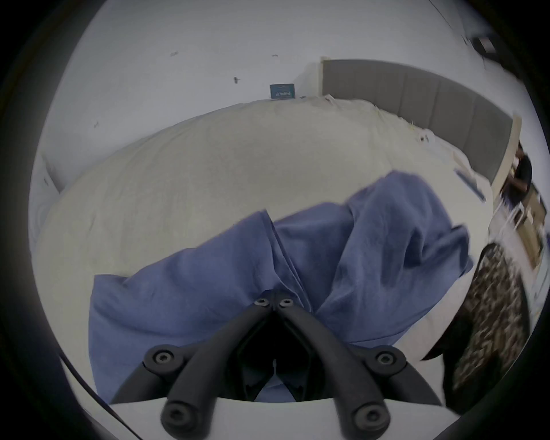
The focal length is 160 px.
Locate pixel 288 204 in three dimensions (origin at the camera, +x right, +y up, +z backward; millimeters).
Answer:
(16, 20, -199)

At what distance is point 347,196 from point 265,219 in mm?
129

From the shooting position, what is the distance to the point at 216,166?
0.265m

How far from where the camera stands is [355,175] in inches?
9.29

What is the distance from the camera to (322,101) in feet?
2.187

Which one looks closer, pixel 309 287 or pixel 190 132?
pixel 309 287

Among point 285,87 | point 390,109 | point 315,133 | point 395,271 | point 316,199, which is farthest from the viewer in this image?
point 285,87

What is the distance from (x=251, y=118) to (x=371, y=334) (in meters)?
0.603

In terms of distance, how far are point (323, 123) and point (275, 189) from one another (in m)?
0.329

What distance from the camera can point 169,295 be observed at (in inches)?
4.55

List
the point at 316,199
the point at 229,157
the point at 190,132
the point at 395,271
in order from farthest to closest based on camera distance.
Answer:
the point at 190,132
the point at 229,157
the point at 316,199
the point at 395,271

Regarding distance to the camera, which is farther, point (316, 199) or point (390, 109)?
point (390, 109)

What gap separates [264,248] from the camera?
5.16 inches

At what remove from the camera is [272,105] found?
0.651 metres

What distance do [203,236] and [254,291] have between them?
92 millimetres

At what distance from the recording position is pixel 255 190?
21.8 centimetres

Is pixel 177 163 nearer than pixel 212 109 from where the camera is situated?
Yes

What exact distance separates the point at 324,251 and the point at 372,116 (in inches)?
25.88

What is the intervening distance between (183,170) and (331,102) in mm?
780

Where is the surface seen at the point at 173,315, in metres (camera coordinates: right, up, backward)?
(-0.089, -0.083, -0.107)

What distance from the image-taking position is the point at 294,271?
126 mm

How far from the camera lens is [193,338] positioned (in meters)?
0.101

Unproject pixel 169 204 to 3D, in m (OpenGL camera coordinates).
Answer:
(-0.157, 0.023, -0.207)
